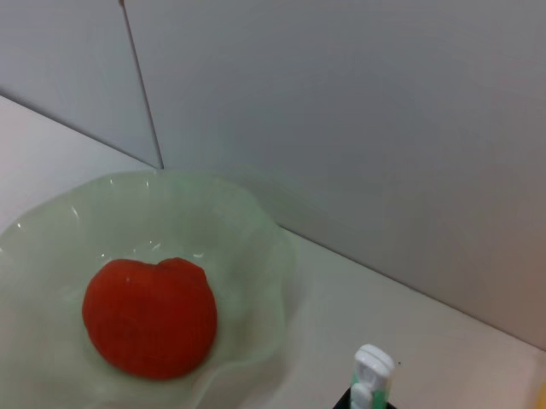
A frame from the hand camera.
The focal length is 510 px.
(1) What's the z-distance of pixel (35, 245) from the camera? Answer in a sentence.
Solution: The camera sees pixel (35, 245) at a depth of 38.1 centimeters.
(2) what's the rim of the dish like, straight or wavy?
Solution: The rim is wavy, with a scalloped look.
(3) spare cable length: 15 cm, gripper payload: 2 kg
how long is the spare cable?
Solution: 15 cm
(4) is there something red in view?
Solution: Yes, there is.
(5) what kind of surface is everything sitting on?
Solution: It's a plain white, flat surface next to a light grey wall or panel.
(6) Give me the depth of the fruit at (149, 316). Answer in a sentence.
Solution: The distance from the camera to the fruit at (149, 316) is 31.9 centimeters.
(7) Using depth, how far is the plate at (257, 247) from the fruit at (149, 316)? Answer in a sentence.
Solution: A straight line from the plate at (257, 247) to the fruit at (149, 316) would be 9.9 centimeters long.
